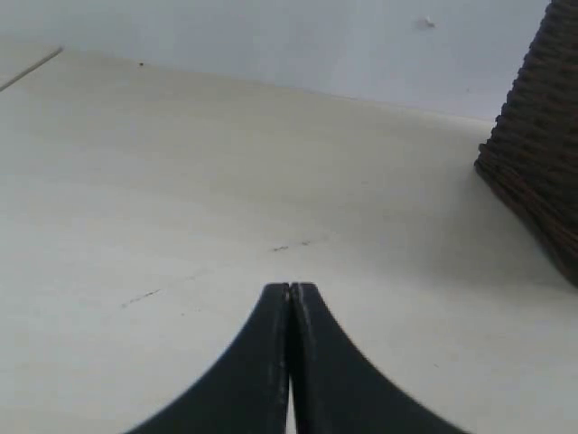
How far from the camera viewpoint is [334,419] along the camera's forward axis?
0.061 meters

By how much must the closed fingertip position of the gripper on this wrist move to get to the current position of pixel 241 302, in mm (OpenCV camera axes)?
(-36, 46, 211)

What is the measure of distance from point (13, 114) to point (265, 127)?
284 mm

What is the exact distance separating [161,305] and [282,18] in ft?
1.431

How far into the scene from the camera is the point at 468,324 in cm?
34.4

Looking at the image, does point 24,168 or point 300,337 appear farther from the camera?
point 24,168

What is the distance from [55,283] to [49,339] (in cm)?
4.8

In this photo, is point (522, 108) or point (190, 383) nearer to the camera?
point (190, 383)

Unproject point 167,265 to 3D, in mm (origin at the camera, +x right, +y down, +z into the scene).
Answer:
(-94, 54, 350)

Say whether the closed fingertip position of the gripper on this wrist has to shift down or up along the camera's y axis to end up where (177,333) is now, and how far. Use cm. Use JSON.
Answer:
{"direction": "down", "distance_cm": 6.0}

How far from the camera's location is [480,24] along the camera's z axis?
23.14 inches

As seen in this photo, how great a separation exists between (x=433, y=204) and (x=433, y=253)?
80 millimetres

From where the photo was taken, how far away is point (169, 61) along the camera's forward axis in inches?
25.83

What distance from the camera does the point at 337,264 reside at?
0.377 meters

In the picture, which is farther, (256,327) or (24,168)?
(24,168)

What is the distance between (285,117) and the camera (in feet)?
1.918

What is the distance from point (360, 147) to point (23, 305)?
0.387m

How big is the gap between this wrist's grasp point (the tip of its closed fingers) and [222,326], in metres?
0.206

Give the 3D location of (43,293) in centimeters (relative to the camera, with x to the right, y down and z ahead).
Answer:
(-17.0, 6.7, 31.3)

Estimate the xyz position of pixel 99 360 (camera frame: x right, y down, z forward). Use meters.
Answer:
(-0.117, 0.102, 0.280)

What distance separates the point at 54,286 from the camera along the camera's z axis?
320mm

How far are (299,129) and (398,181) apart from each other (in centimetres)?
14.5

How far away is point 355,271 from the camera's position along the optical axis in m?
0.373

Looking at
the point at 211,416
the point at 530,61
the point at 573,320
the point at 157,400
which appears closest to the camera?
the point at 211,416

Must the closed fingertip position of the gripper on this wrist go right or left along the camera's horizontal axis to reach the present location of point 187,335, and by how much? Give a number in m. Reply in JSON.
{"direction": "left", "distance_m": 0.069}

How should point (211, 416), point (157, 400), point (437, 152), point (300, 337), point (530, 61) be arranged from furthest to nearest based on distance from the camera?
1. point (437, 152)
2. point (530, 61)
3. point (157, 400)
4. point (300, 337)
5. point (211, 416)

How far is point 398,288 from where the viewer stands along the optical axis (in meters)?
0.364
